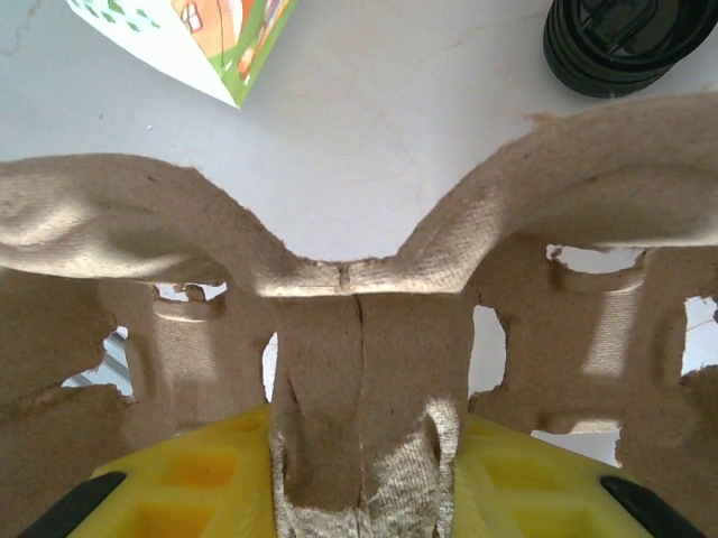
| depth reading for the surface at (152,224) | 72 mm. |
| the surface at (46,300) distance from viewpoint | 99 mm. |
| camera-to-surface at (457,517) distance | 65 mm. |
| viewer distance to the surface at (388,305) | 67 mm. |
